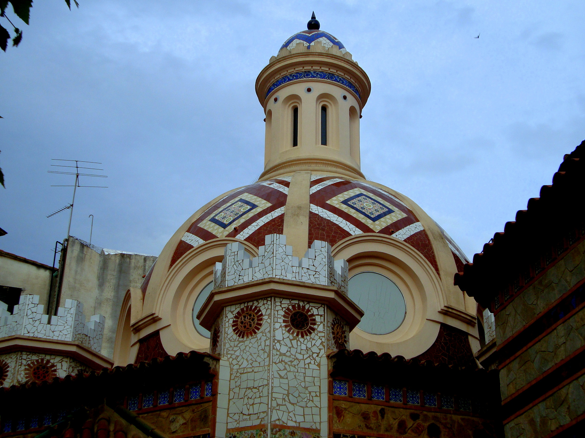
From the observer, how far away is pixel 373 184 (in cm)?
1784

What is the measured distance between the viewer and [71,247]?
2315 cm

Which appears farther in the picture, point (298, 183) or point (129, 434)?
point (298, 183)

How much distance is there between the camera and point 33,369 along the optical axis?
13741 millimetres

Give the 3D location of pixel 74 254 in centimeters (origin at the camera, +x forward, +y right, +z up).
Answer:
(2310, -615, -102)

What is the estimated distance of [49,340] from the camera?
13945 millimetres

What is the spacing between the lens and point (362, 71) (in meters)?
20.1

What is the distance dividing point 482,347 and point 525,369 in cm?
583

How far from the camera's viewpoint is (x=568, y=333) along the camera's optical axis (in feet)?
26.8

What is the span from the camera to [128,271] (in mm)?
24231

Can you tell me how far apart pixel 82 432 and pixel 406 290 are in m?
7.64

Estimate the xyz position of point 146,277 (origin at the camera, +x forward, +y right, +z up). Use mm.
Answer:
(16488, -2938, -1184)

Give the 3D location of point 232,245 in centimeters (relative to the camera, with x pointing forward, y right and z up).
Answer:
(1162, -85, -38)

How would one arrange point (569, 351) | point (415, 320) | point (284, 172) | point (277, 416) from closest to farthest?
point (569, 351), point (277, 416), point (415, 320), point (284, 172)

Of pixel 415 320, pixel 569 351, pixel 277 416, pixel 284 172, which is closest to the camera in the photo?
pixel 569 351

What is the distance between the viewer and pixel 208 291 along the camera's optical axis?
15010 millimetres

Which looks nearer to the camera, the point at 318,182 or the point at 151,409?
the point at 151,409

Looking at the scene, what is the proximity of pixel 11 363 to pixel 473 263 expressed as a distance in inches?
319

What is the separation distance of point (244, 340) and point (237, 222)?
5267 millimetres

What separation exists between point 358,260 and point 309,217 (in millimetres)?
1234

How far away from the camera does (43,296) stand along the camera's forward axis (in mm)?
22801

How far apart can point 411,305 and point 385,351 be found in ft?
4.06

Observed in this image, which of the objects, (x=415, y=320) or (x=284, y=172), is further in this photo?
(x=284, y=172)
